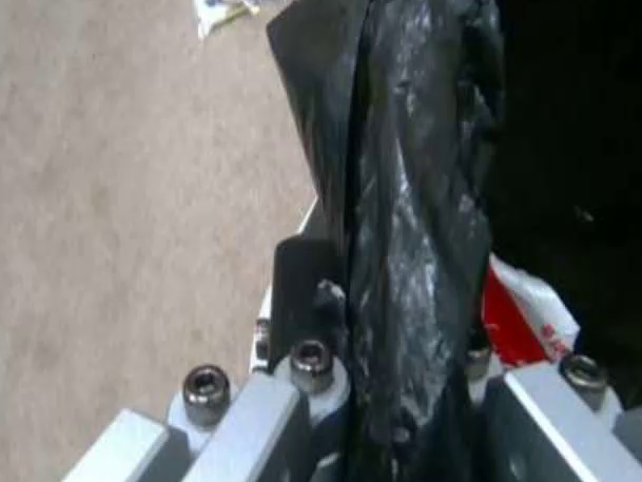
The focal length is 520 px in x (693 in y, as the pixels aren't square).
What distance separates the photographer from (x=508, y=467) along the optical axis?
10.1 cm

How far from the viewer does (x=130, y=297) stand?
17.65 inches

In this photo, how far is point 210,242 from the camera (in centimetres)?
47.0

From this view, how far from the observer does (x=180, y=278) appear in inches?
17.87

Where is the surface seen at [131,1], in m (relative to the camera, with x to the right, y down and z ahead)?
(-0.239, -0.226, 0.622)

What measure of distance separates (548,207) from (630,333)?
2.37 inches

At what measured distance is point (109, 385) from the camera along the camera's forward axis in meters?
0.42

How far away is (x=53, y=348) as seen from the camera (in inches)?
16.89

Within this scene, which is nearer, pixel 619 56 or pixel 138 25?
pixel 619 56

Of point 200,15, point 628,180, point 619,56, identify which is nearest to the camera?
point 619,56

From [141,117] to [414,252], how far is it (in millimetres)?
497

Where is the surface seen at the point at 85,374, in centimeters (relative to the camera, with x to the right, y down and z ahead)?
(-20.0, 8.5, 42.0)

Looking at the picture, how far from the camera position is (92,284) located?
0.45 metres

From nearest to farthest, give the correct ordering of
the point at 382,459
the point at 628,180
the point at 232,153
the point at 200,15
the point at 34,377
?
the point at 382,459, the point at 628,180, the point at 34,377, the point at 232,153, the point at 200,15

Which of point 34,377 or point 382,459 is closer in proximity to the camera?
point 382,459

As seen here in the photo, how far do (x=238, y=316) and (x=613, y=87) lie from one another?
30.6 cm

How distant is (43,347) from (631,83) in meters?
0.44

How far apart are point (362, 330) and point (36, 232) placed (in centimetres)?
46.9

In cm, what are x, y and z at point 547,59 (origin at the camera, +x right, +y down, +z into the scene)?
(9.1, -5.5, 21.2)

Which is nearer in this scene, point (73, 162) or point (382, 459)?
point (382, 459)

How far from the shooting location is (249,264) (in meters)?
0.46

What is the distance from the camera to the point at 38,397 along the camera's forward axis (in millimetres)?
411

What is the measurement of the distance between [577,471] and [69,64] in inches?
24.76
